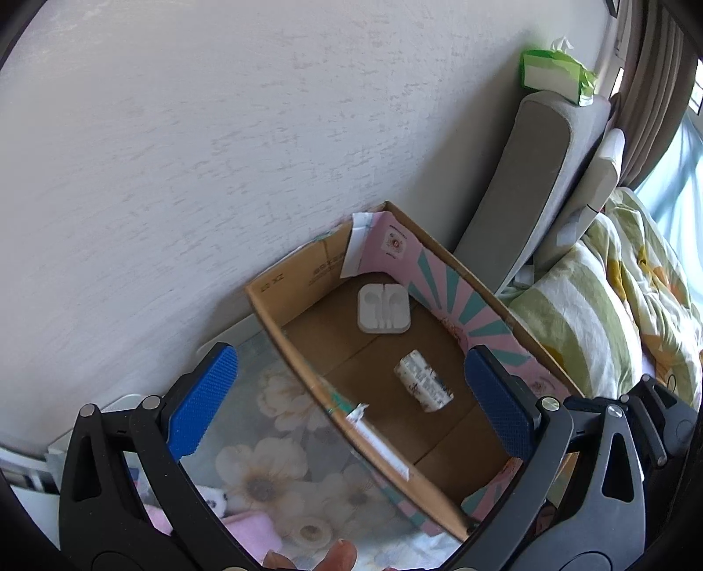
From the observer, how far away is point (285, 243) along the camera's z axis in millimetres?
237

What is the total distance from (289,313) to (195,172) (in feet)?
0.619

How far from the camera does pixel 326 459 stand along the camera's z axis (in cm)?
23.8

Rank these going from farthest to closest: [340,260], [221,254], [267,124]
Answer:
1. [340,260]
2. [221,254]
3. [267,124]

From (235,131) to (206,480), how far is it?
355 millimetres

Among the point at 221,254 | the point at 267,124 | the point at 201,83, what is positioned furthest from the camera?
the point at 221,254

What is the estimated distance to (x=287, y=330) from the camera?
0.987 feet

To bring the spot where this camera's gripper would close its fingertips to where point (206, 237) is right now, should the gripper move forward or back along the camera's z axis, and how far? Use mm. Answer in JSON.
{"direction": "forward", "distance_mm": 48}

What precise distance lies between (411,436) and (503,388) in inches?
7.84

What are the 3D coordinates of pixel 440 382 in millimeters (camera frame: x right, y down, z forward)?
(87, 100, 239)

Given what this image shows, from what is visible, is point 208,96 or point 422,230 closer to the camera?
point 208,96

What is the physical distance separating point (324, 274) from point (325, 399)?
0.463 ft

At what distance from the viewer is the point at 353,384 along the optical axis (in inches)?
10.49

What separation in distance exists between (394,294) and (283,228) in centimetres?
15.3

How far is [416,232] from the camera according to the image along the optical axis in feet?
0.840

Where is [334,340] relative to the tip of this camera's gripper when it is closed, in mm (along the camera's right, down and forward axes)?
(-18, 32, 163)

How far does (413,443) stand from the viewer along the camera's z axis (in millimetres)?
229

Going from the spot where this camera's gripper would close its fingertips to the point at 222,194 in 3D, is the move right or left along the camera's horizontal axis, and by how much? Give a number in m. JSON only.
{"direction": "left", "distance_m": 0.087}

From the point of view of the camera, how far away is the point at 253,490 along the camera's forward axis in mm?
218

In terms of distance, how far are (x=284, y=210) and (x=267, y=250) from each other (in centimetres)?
4.3

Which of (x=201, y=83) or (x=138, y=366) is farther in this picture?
(x=138, y=366)

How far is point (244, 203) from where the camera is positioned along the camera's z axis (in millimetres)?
179

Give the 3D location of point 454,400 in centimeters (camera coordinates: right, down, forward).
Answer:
(11.1, 12.9, 25.3)

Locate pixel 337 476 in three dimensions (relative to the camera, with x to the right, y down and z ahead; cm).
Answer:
(-1.5, 20.8, 22.9)

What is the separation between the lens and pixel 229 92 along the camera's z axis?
0.111 m

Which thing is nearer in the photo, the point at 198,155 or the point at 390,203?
the point at 198,155

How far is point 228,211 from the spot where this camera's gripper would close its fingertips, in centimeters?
13.0
